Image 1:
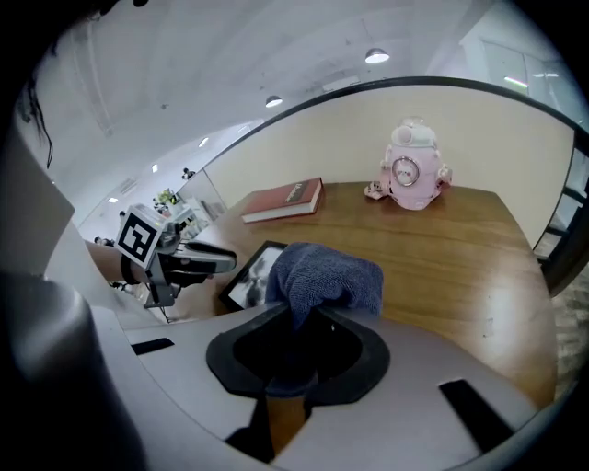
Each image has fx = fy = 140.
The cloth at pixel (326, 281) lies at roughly 9.4cm from the camera.
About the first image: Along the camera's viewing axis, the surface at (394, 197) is 27.7cm out.
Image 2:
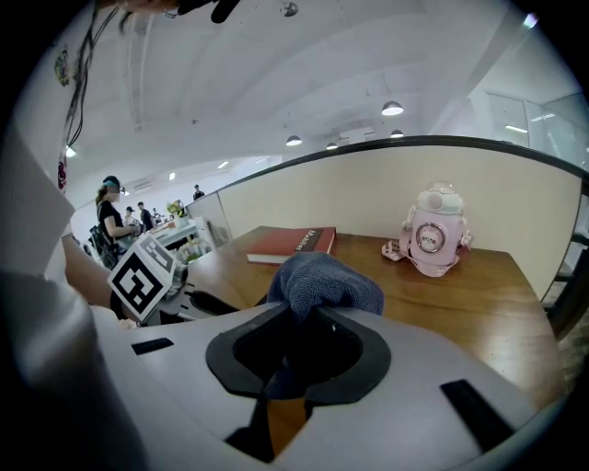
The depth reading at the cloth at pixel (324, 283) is 9.6cm.
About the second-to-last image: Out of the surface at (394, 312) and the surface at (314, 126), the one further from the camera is the surface at (314, 126).
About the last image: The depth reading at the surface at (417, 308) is 16.7cm.
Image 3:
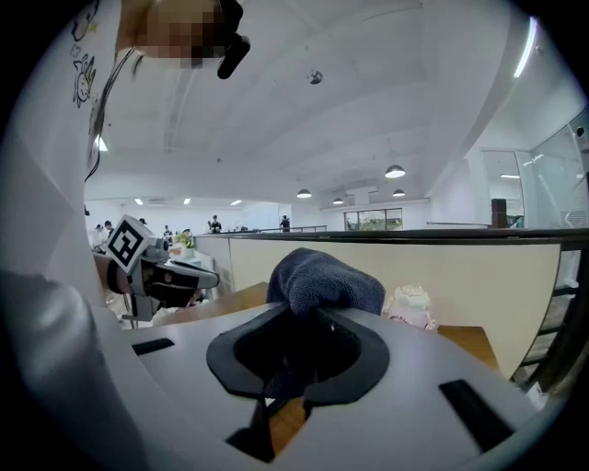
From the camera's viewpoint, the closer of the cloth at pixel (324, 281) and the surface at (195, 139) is the cloth at pixel (324, 281).
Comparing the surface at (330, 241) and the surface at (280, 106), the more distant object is the surface at (280, 106).
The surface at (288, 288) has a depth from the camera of 10.0cm.
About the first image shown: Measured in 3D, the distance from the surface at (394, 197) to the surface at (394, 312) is 24.9cm.
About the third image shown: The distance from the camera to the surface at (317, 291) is 9.2cm.
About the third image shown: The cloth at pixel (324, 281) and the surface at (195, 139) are 459.9cm apart.
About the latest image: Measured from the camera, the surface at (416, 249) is 33.1cm away.
